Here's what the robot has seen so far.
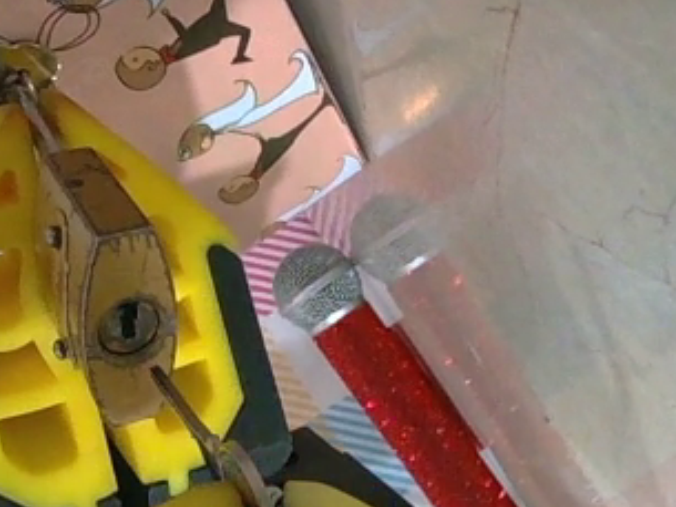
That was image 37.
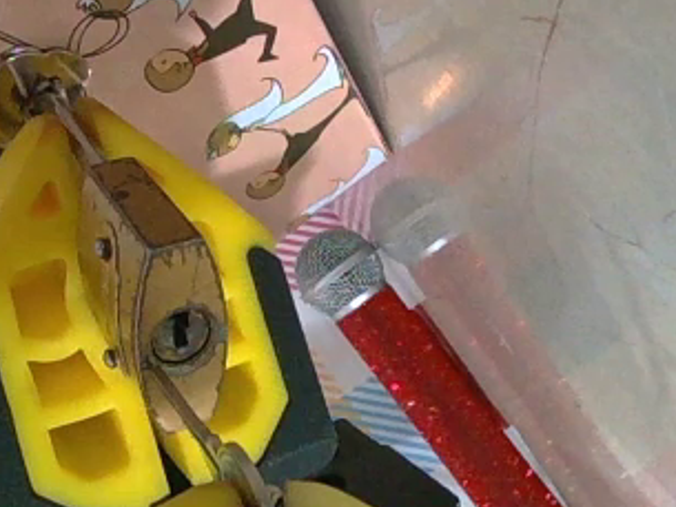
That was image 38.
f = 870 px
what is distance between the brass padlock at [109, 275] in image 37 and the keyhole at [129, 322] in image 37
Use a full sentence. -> The vector from the brass padlock at [109, 275] in image 37 to the keyhole at [129, 322] in image 37 has a length of 0.007 metres.
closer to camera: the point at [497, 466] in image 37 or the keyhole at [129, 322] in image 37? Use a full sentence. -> Between the keyhole at [129, 322] in image 37 and the point at [497, 466] in image 37, the nearer to the camera turns out to be the keyhole at [129, 322] in image 37.
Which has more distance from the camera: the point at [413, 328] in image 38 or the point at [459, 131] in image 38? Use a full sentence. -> Of the point at [459, 131] in image 38 and the point at [413, 328] in image 38, the one farther from the camera is the point at [413, 328] in image 38.
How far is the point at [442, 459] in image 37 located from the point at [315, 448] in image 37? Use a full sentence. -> Going straight from the point at [442, 459] in image 37 to the point at [315, 448] in image 37 covers 0.321 metres.
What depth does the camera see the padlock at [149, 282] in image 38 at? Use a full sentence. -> Seen from the camera, the padlock at [149, 282] in image 38 lies at a depth of 0.113 metres.
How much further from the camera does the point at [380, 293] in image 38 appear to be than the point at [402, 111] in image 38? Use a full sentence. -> Compared with the point at [402, 111] in image 38, the point at [380, 293] in image 38 is farther from the lens by 0.283 metres.
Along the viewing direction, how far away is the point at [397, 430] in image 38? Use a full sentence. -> From the lens, the point at [397, 430] in image 38 is about 0.701 metres away.
